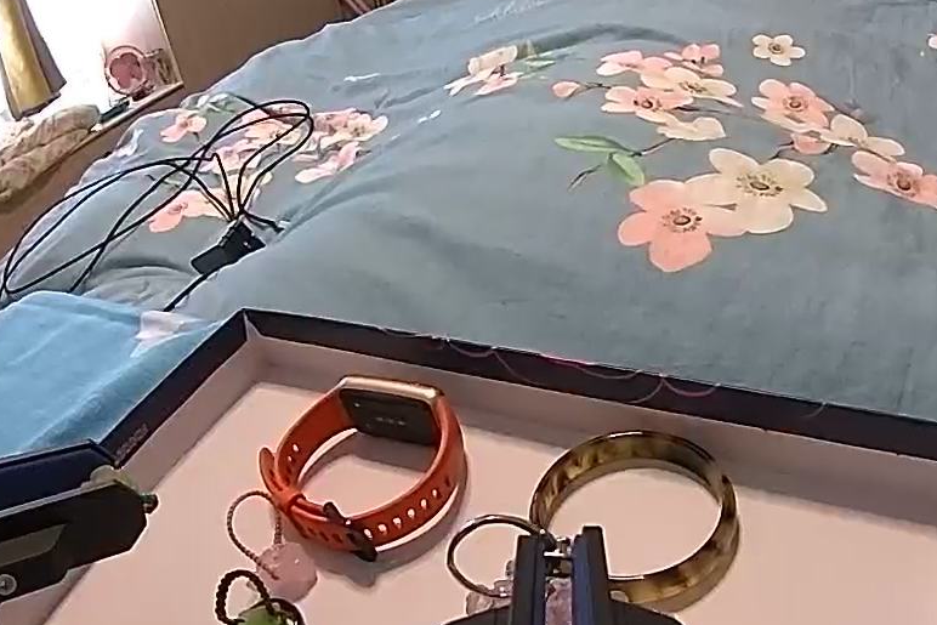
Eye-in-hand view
Question: Judging by the image, how wide do you think the orange-strapped smartwatch is? In cm, please.
Answer: 6.5 cm

Question: Estimate the camera's range to the turquoise floral blanket located at [861, 145]. In cm, please.
Answer: 57.1 cm

Question: Report the depth value at the orange-strapped smartwatch. In cm, please.
Answer: 25.4 cm

